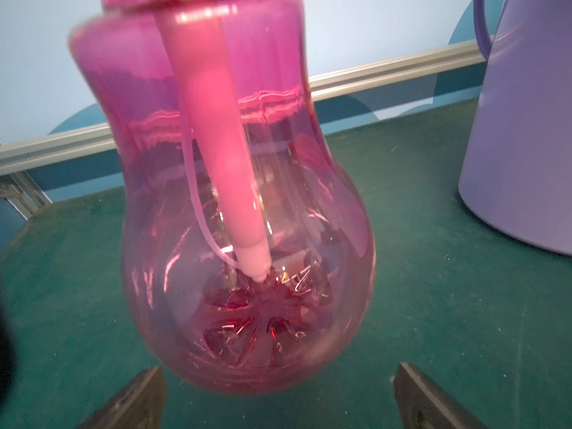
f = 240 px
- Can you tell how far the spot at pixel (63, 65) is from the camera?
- The depth is 31.4 centimeters.
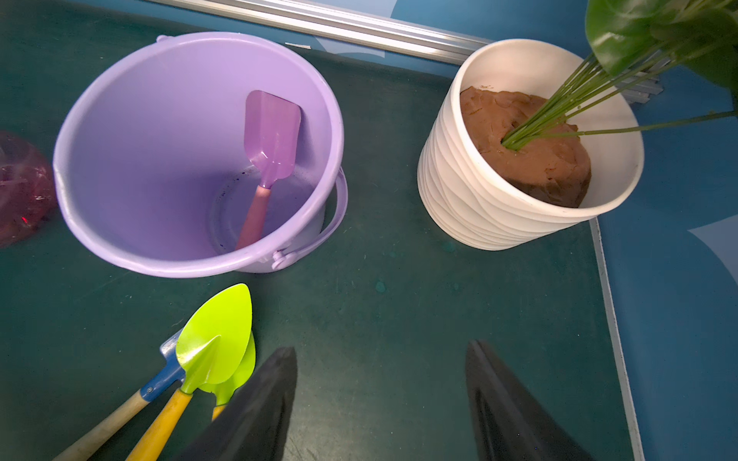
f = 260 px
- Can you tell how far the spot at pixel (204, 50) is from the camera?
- The depth is 24.4 centimeters.
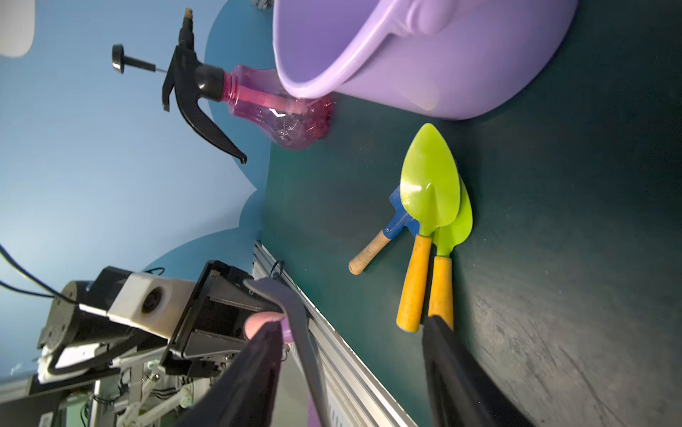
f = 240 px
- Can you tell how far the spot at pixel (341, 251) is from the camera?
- The depth is 41.0 centimeters.
